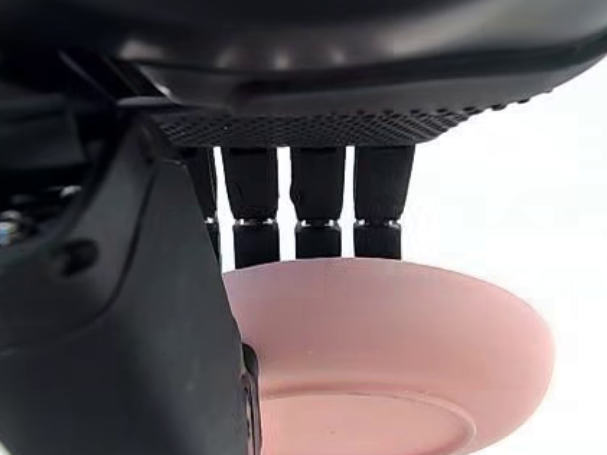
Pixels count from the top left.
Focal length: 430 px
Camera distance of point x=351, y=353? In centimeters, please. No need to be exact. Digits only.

11

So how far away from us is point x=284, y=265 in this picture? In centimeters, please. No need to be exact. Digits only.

11

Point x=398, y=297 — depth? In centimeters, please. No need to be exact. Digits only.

12

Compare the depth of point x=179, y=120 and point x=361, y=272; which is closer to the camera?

point x=179, y=120

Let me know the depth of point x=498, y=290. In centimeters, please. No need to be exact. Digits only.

13

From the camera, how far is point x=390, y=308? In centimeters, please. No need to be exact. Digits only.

12

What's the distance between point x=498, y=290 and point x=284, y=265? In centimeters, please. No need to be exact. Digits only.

6

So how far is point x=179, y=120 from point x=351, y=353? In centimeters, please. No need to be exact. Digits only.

7

